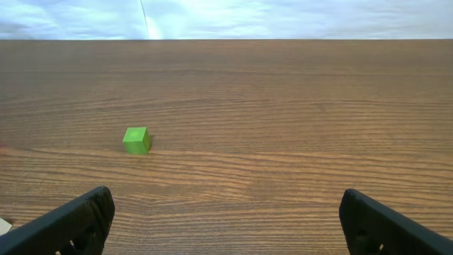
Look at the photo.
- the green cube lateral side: left
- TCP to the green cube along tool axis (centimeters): 19.1
